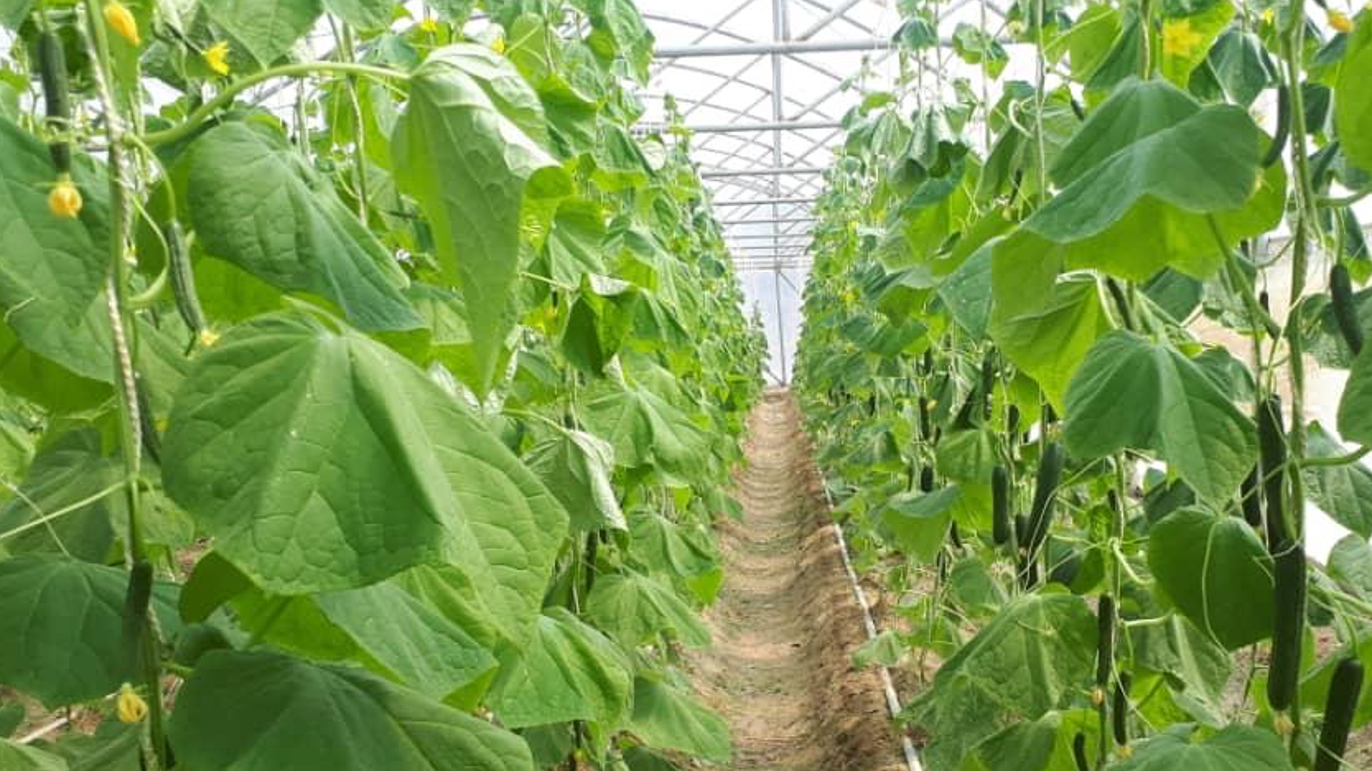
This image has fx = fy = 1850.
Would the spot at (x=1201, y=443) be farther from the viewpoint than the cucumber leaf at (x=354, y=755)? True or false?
true
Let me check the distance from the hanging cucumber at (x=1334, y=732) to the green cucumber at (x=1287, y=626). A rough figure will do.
Best guess: 0.1 metres.
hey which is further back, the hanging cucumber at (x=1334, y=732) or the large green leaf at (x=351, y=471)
I'd go with the hanging cucumber.
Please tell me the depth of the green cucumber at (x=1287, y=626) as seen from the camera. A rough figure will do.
I'd estimate 1.4 metres.
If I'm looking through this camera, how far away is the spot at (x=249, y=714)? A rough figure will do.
The depth is 1.2 metres.
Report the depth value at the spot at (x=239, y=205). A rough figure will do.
Roughly 1.2 metres.
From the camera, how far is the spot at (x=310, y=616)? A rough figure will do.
I'd say 1.3 metres.
